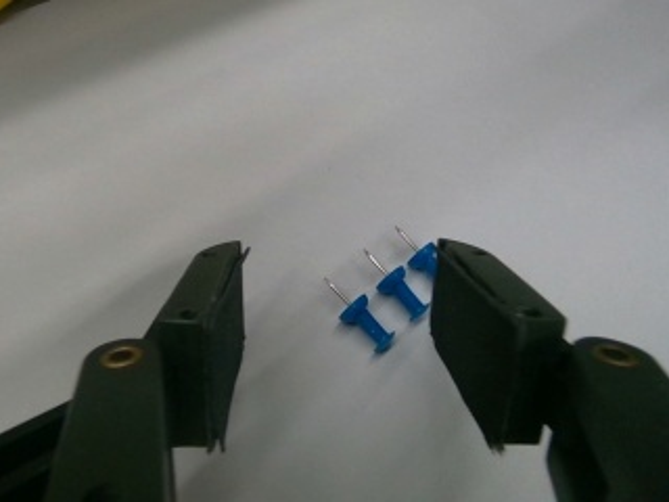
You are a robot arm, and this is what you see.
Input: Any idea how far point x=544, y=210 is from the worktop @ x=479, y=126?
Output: ~3.7 centimeters
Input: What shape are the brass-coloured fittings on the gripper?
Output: Round, like rings.
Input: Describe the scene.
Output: Three blue push pins lie in a slanted row on a plain, pale surface. Two dark gripper fingers reach in from the left and right, and the right one partly covers one of the pins. A bit of something yellow shows in the top left corner.
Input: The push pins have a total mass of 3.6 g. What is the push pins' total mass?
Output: 3.6 g
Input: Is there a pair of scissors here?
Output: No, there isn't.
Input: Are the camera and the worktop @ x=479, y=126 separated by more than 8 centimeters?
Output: Yes
